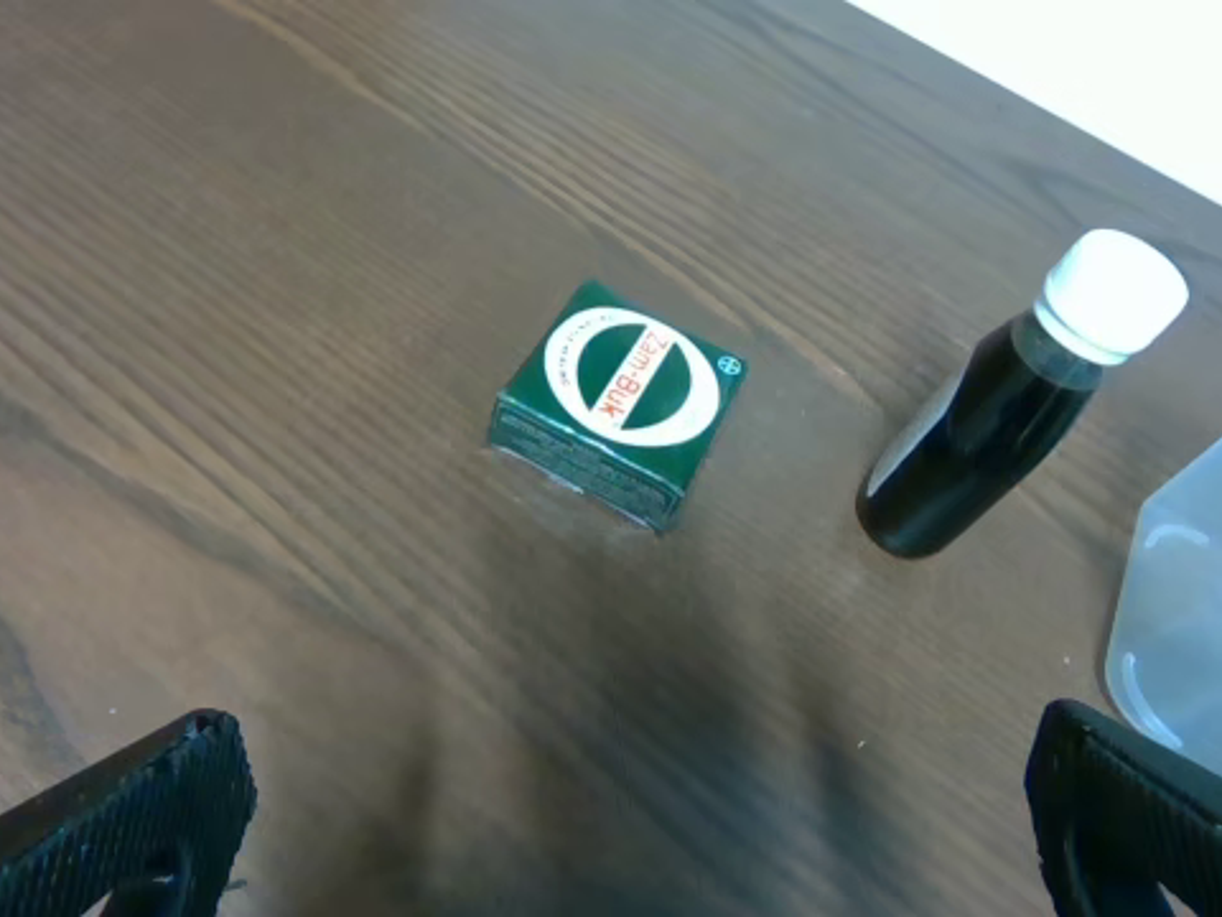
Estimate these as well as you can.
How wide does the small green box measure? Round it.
6 centimeters
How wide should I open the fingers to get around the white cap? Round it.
3 centimeters
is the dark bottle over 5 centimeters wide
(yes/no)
no
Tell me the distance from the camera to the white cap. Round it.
20 centimeters
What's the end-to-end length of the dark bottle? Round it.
12 centimeters
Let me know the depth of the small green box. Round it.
25 centimeters
